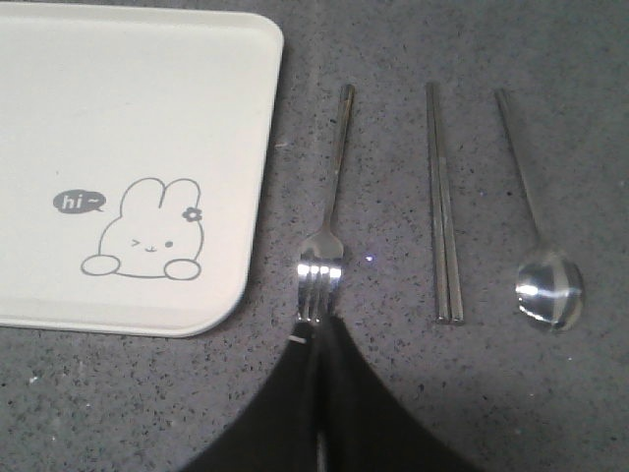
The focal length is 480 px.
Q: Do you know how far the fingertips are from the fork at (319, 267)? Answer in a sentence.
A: The separation between the fingertips and the fork at (319, 267) measures 16.1cm.
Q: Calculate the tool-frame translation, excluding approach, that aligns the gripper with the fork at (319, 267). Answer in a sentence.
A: The sideways and vertical offset from the gripper's axis to the fork at (319, 267) is 0.1cm right and 5.0cm down.
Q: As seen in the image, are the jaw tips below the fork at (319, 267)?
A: Yes.
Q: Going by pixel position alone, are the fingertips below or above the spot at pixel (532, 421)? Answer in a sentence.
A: In the picture, the fingertips are above the spot at pixel (532, 421).
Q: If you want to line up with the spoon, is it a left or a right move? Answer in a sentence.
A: With respect to the fingers, the spoon is located on the right.
